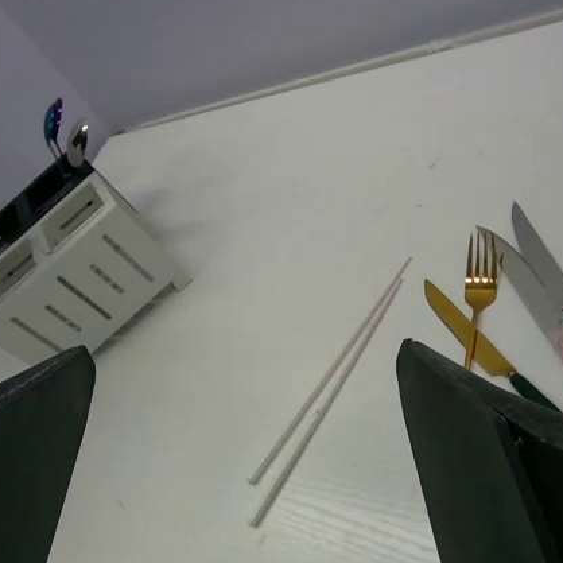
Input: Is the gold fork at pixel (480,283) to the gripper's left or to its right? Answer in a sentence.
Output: From the hand's current position, the gold fork at pixel (480,283) is to the right.
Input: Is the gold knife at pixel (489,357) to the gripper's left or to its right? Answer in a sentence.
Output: From the hand's current position, the gold knife at pixel (489,357) is to the right.
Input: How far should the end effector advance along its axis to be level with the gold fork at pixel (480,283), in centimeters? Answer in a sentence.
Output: Projected onto the approach axis, the distance from the fingertips to the gold fork at pixel (480,283) comes to 18.4 cm.
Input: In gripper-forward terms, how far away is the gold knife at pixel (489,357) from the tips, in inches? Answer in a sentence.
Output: Along where the gripper points, the separation between its tips and the gold knife at pixel (489,357) is 4.7 in.
